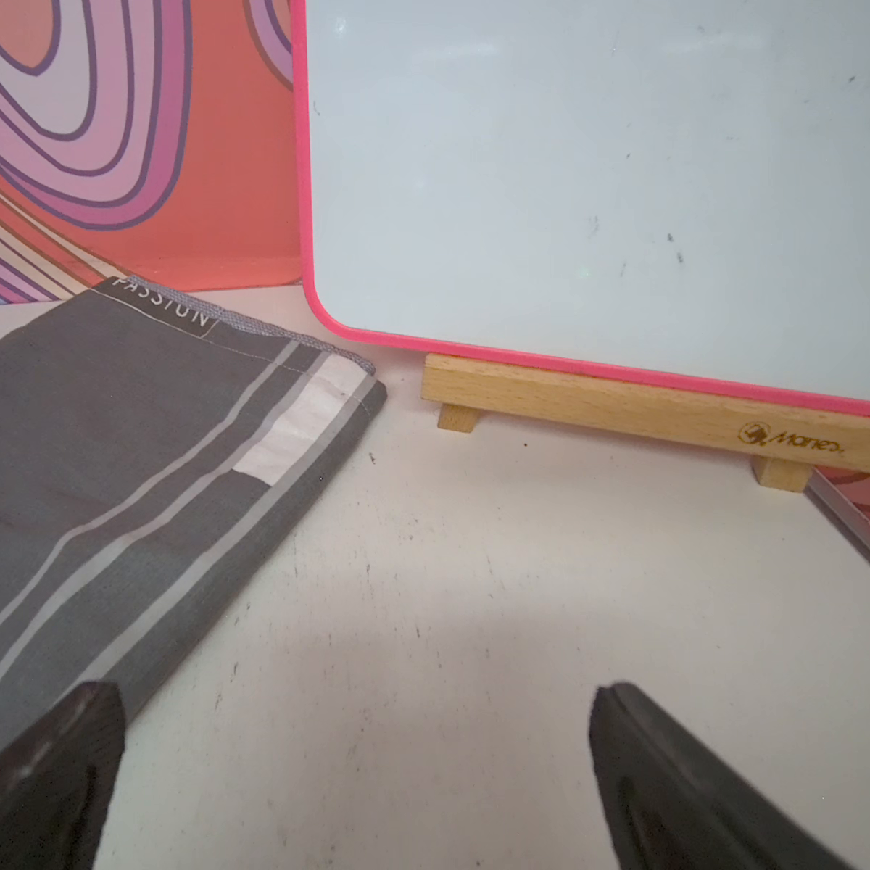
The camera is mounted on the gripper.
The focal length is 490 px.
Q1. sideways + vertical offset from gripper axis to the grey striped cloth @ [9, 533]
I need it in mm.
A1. left: 147mm; down: 34mm

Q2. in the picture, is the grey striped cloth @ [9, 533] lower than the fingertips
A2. no

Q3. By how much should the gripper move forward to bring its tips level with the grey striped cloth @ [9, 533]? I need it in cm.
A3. 9.7cm

